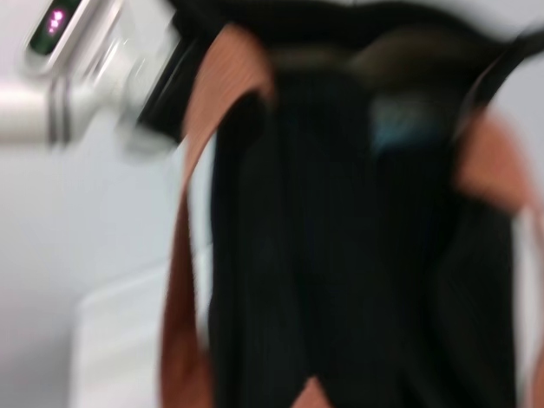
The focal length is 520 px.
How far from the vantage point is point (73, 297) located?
0.71 metres

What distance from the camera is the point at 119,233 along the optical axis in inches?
26.46

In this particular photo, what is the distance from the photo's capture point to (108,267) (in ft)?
2.27

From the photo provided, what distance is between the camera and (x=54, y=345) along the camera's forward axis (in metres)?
0.73

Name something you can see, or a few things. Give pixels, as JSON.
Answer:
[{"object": "bag", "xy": [362, 255]}]

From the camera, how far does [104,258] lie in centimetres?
68.6

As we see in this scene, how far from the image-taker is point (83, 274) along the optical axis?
2.277 feet

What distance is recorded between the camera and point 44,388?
29.65 inches

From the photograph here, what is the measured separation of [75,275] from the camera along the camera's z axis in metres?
0.69
